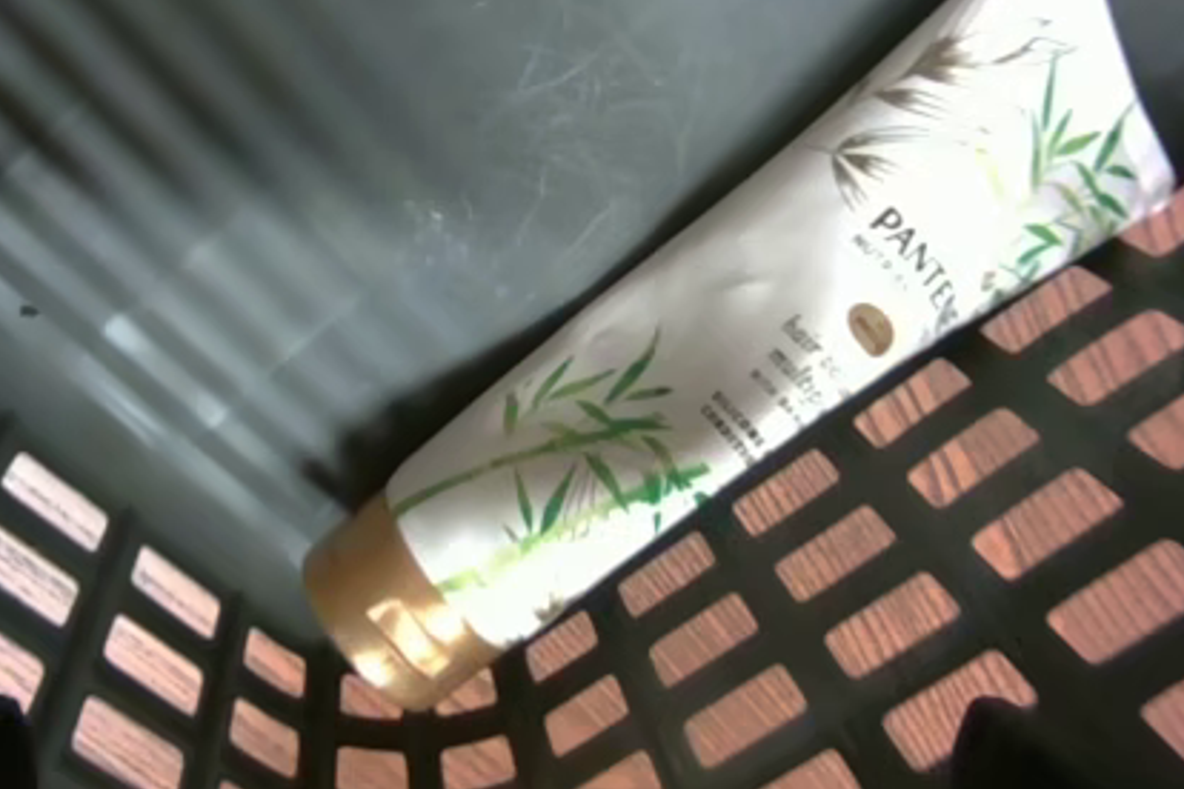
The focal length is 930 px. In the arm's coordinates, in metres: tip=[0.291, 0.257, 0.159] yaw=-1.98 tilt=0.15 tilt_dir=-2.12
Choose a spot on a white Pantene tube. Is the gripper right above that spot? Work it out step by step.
White Pantene tube: pixel (976, 170)
Where the gripper would land: (385, 289)
Error right in the picture ≈ 0.117 m
Error up in the picture ≈ 0.034 m
Picture right, in the arm's axes = (cos(yaw), sin(yaw)) = (cos(-1.98), sin(-1.98)) = (-0.398, -0.917)
Picture up, in the arm's axes = (-sin(yaw), cos(yaw)) = (0.917, -0.398)
Move = error right · picture right + error up · picture up = 0.117 · (-0.398, -0.917) + 0.034 · (0.917, -0.398) = (-0.015, -0.121) m
Target = tip + move = (0.291, 0.257) + (-0.015, -0.121) = (0.276, 0.136) m
Distance to move = √((-0.015)² + (-0.121)²) = 0.122 m
Lined up (within 0.02 m)? 0.122 ≥ 0.02, so no
